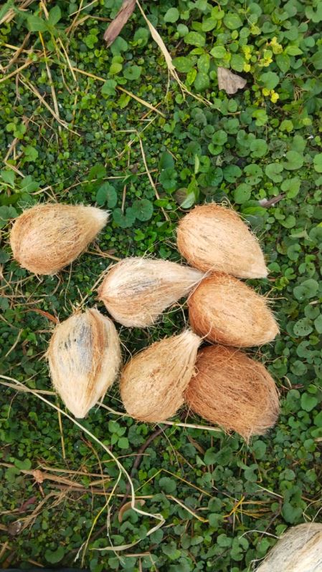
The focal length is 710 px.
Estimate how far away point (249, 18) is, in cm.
110.3
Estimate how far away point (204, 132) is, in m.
1.105
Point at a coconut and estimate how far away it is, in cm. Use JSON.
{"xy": [83, 359], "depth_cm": 100.6}
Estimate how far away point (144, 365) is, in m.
1.034
